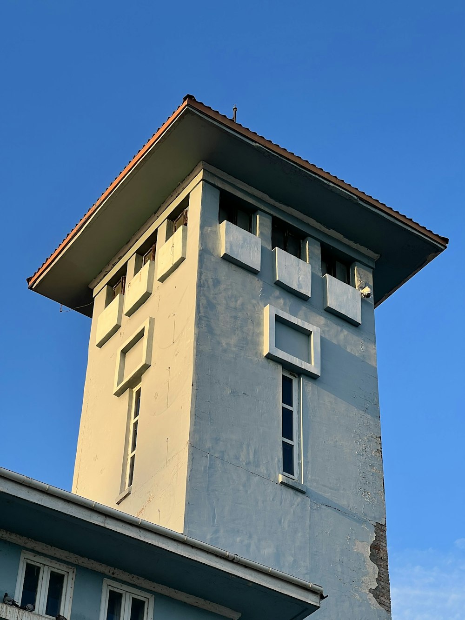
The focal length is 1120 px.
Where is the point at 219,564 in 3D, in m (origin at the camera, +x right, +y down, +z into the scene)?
(-0.16, 3.16, 13.94)

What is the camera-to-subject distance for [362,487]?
19328 mm

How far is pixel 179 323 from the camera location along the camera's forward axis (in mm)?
19391

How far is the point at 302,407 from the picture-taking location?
19.3 m

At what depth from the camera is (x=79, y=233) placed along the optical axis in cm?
2234

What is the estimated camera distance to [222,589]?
14250mm

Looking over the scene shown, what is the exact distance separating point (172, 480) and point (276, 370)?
118 inches

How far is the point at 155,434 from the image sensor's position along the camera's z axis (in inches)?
734

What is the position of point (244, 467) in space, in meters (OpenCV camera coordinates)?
(0.19, 2.50, 17.88)

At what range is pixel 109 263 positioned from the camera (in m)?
23.0

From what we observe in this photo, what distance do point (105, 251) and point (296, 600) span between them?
1036cm

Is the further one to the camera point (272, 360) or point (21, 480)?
point (272, 360)

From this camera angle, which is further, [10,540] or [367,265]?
[367,265]

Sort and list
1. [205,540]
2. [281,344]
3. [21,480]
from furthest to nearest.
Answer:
[281,344], [205,540], [21,480]

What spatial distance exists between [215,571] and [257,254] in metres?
7.71

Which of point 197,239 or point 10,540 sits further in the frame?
point 197,239

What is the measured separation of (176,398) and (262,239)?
12.6ft

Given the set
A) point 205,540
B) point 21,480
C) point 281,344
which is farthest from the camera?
point 281,344

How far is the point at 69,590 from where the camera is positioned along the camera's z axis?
13.3 meters

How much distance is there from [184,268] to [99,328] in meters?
3.23

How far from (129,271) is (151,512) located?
5914 mm

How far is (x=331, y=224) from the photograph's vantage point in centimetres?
2192

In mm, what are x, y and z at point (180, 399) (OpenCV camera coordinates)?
(-852, 1461, 18297)
